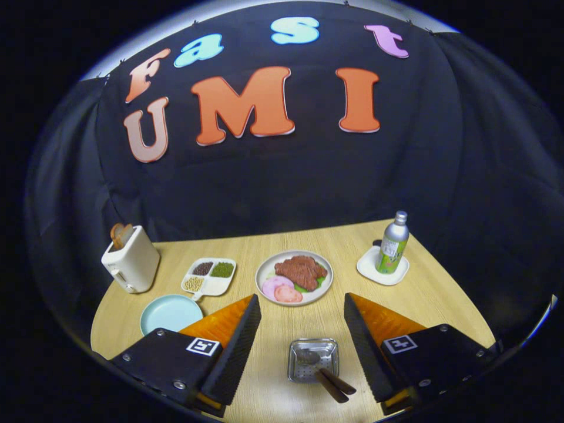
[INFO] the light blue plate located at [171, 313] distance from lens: 38 cm.
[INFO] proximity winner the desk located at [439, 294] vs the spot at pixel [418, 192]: The desk located at [439, 294].
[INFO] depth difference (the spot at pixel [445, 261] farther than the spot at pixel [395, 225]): 37 cm.
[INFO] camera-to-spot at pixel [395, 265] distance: 42 cm.
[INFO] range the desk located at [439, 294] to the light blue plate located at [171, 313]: 71 cm.
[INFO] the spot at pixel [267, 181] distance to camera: 71 cm.
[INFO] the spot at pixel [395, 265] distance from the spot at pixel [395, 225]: 14 cm.
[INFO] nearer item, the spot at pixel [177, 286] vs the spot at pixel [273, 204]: The spot at pixel [177, 286].
